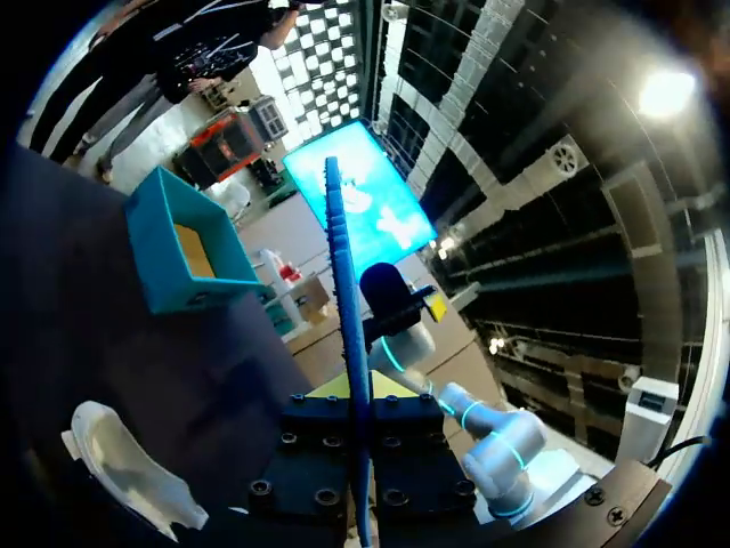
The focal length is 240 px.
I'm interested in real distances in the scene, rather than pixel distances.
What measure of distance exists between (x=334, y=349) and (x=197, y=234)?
173.4cm

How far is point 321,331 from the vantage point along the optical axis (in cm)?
223.1

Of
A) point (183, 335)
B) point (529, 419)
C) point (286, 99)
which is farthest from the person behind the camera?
point (286, 99)

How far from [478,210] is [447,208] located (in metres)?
1.22

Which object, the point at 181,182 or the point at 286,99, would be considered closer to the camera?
the point at 181,182

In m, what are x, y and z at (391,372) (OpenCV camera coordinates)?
(0.066, 0.212, 0.521)

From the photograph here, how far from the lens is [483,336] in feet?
23.23

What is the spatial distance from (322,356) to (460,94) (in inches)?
199.45

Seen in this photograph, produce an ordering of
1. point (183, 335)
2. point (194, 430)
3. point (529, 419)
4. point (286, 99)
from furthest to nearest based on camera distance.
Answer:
point (286, 99)
point (183, 335)
point (529, 419)
point (194, 430)

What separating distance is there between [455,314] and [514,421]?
1.91 meters

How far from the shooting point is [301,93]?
5.39 metres

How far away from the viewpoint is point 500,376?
6.55 metres

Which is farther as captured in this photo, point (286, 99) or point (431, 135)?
point (286, 99)

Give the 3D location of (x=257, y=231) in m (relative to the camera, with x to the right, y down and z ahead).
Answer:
(-1.228, -0.567, 2.587)

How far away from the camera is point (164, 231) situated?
335 mm

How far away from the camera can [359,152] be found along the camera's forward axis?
4.920ft

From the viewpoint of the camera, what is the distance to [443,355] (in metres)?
2.10

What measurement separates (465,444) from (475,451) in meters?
2.33

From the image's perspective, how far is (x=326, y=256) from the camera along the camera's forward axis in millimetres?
2541

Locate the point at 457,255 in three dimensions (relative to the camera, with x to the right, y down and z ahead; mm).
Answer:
(2879, -747, 6886)

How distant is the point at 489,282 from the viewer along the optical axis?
5881mm

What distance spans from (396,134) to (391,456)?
7437 millimetres

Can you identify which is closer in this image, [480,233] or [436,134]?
[436,134]
